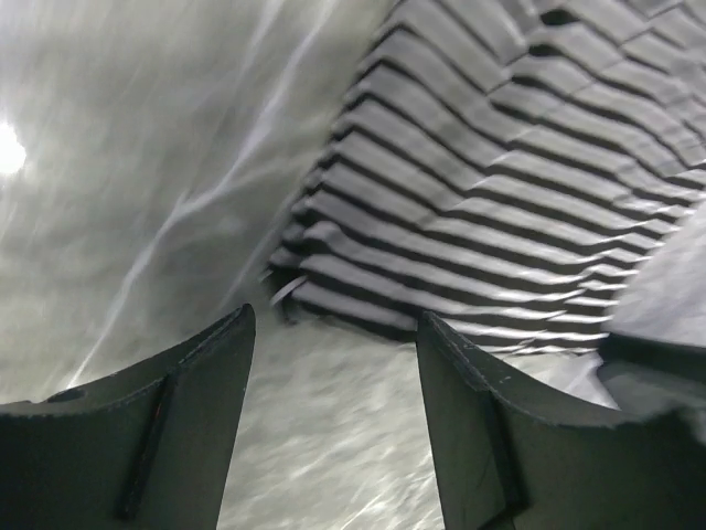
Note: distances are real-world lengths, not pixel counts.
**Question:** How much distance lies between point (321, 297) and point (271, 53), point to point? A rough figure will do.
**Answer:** 9 cm

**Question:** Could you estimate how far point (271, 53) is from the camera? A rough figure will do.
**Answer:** 12 cm

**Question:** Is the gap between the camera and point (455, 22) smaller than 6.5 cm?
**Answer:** nope

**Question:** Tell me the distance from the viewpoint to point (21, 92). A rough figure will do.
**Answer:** 10 cm

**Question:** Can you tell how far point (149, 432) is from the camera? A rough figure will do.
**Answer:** 8 cm

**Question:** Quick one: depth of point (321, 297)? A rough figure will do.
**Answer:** 16 cm

